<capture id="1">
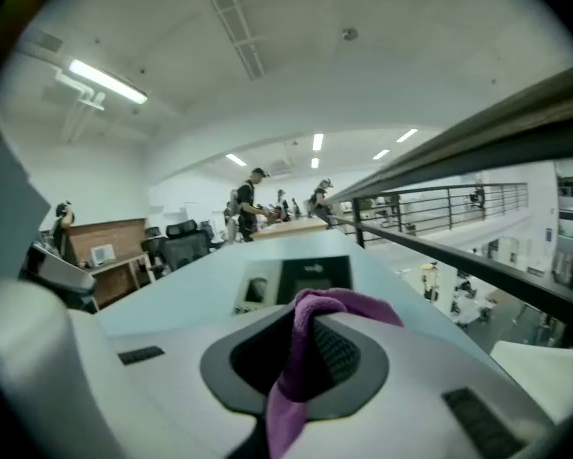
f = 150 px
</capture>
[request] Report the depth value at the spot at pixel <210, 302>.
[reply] approx. 0.32 metres
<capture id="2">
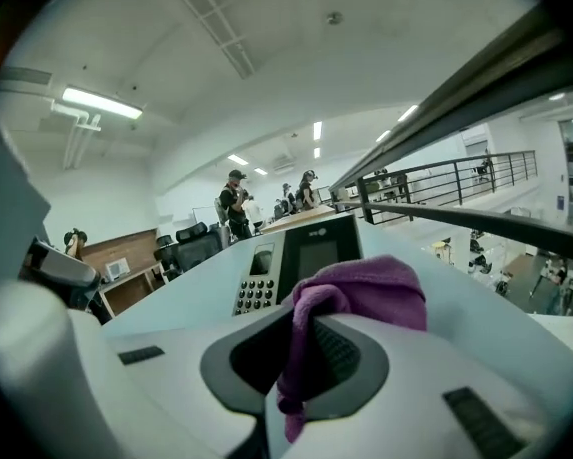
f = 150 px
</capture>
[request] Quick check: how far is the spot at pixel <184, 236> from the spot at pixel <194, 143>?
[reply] approx. 2.06 metres
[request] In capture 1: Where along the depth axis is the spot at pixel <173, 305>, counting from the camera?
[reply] approx. 0.31 metres
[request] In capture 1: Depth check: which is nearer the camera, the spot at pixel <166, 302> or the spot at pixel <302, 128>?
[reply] the spot at pixel <166, 302>
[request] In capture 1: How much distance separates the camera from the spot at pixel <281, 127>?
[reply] approx. 2.15 metres
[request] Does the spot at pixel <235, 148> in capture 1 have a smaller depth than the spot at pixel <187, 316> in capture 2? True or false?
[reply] false
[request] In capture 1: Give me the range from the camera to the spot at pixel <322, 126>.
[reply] approx. 2.07 metres
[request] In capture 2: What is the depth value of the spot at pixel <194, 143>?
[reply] approx. 2.42 metres
